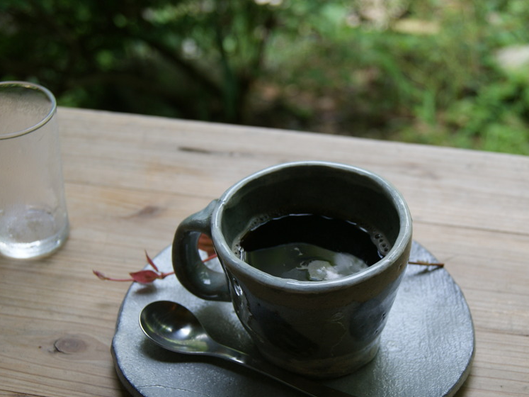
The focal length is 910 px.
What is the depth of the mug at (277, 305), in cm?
47.2
